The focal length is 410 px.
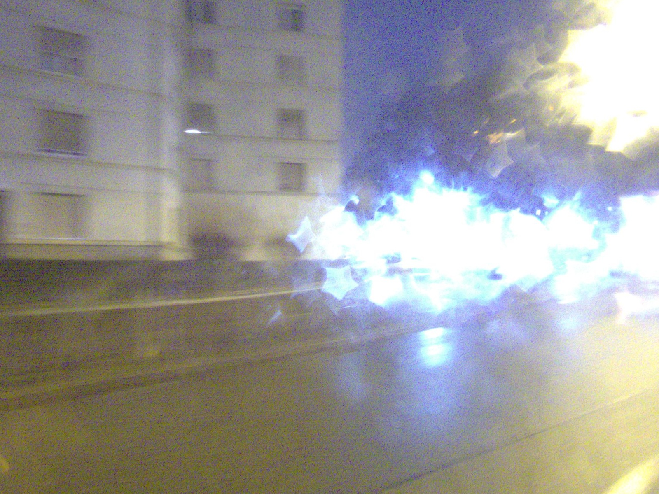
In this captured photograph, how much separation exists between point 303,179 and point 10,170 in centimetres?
1379

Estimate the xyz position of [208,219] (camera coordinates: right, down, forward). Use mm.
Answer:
(-4329, -954, 14224)

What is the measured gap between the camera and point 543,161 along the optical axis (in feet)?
104

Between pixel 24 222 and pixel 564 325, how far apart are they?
55.7 ft

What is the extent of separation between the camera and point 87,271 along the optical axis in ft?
31.4

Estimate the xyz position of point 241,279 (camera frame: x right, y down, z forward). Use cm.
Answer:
(-280, 100, 1279)

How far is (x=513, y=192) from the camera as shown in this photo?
28733 millimetres

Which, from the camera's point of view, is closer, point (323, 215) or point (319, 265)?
point (319, 265)

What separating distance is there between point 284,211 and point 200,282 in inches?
474

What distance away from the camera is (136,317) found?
8.66m

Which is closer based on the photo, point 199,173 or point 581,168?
point 199,173

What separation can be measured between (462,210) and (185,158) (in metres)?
38.8

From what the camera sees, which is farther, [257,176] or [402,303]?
[257,176]

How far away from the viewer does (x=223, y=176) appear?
22566 millimetres

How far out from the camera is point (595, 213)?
36.8m

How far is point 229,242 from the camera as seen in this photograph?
47.8 ft

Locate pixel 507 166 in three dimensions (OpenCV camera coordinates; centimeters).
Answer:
(1375, -597, 3224)

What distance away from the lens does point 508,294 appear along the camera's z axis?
1272 centimetres

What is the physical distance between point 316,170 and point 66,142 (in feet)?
41.7

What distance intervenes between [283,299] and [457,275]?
4.90 meters

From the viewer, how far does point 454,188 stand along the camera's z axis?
48475mm

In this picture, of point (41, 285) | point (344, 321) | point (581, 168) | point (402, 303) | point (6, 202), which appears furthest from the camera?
point (581, 168)

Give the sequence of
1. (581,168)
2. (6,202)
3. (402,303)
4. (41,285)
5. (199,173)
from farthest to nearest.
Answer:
1. (581,168)
2. (199,173)
3. (6,202)
4. (402,303)
5. (41,285)
